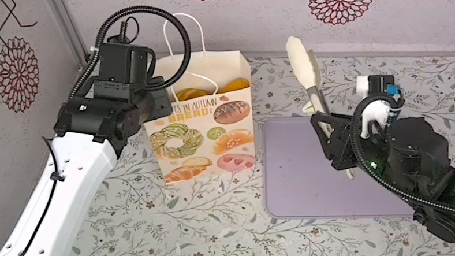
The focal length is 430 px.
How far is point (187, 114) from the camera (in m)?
0.819
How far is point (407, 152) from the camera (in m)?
0.514
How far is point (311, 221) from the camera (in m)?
0.927
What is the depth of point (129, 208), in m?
0.944
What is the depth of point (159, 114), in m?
0.709
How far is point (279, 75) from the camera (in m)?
1.194
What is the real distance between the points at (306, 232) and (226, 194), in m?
0.198
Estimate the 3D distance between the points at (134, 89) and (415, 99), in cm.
80.1
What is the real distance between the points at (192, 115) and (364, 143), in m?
0.355
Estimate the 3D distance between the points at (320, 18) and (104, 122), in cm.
81.3
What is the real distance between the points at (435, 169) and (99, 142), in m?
0.398
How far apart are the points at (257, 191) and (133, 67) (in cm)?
48.3
